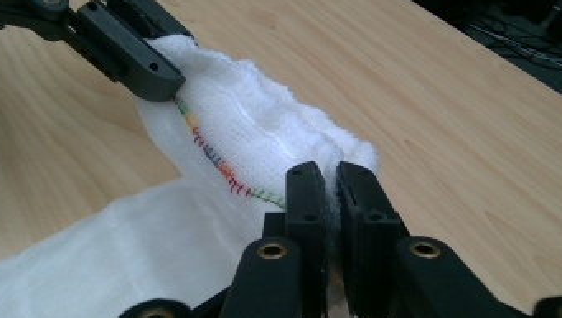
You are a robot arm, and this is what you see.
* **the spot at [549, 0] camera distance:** 1682 mm
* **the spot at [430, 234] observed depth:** 222 mm
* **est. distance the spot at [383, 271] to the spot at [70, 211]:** 200 mm
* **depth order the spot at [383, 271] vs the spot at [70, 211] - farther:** the spot at [70, 211]
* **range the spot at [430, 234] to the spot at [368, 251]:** 172 mm
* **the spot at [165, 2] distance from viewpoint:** 364 mm
